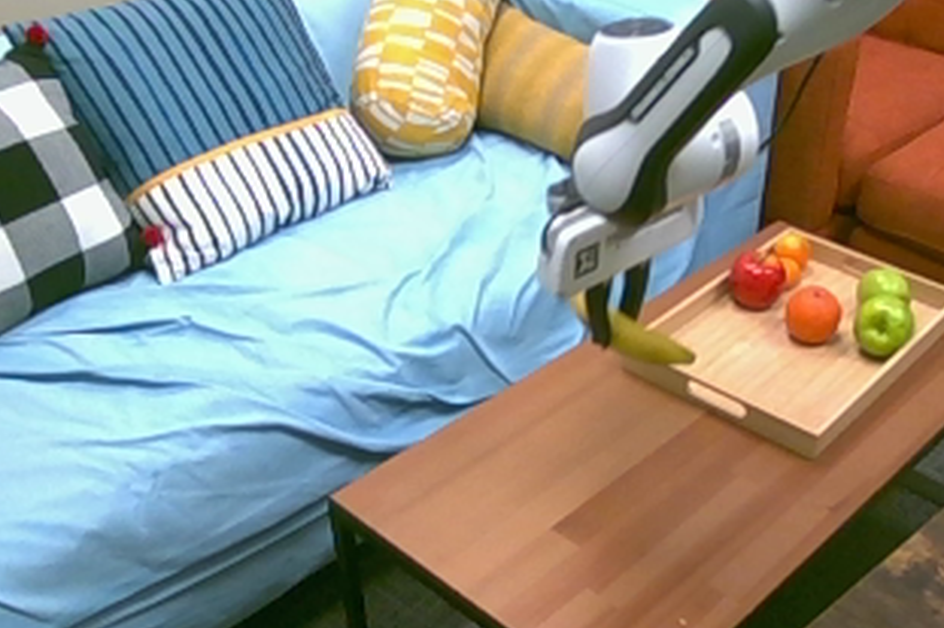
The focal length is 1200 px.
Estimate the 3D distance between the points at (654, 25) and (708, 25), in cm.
18.7
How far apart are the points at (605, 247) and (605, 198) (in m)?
0.17
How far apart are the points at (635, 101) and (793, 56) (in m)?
0.13
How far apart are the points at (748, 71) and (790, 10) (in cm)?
5.4
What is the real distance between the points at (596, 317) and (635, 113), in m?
0.33
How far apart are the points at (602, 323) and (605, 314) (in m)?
0.01
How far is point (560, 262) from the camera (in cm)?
115.3
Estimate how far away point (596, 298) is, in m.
1.24
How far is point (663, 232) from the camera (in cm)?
124.1
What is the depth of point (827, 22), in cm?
88.1
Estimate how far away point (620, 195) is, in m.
1.01
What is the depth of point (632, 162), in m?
0.99
